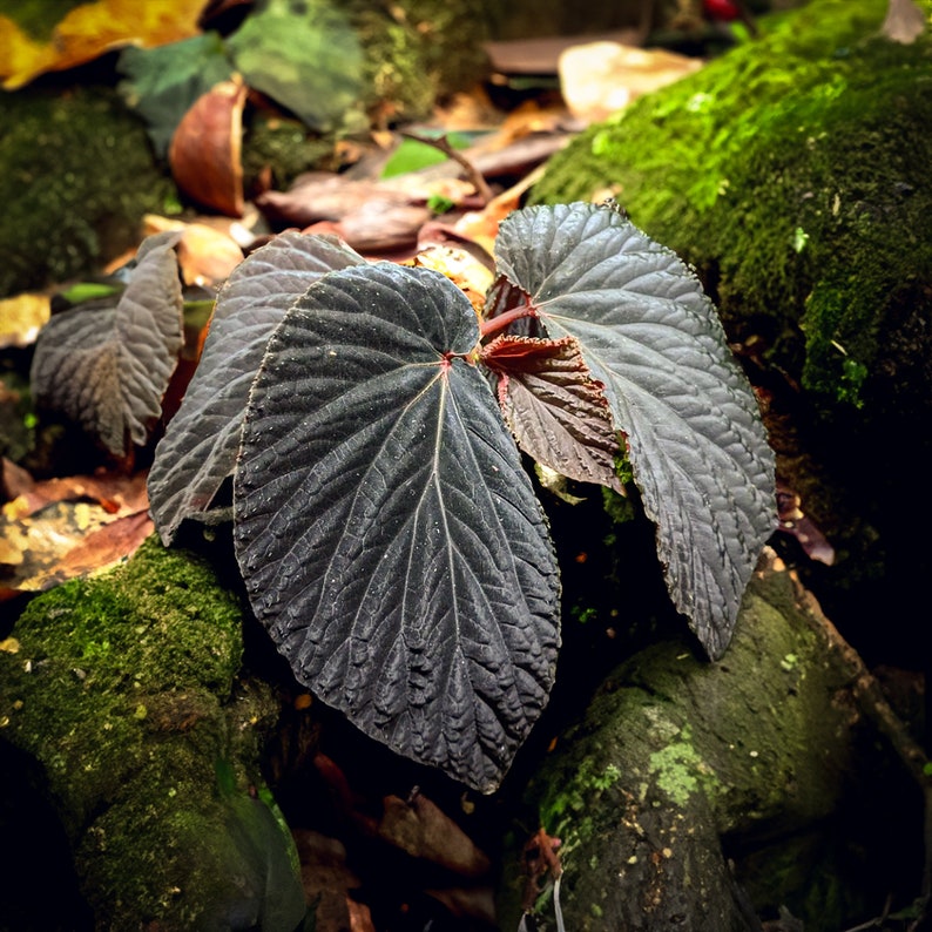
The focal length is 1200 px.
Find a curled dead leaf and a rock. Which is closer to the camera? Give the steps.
Curled dead leaf: pixel (211, 148), depth ≈ 51.7 cm
Rock: pixel (715, 784), depth ≈ 34.4 cm
Compare the depths: 34.4 < 51.7
Closer: rock
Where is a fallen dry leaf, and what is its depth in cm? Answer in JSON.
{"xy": [615, 76], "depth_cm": 55.3}
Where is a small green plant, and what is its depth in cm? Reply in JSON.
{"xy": [445, 471], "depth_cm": 31.7}
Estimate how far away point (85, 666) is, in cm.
32.2
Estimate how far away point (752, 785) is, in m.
0.35
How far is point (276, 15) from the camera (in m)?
0.58
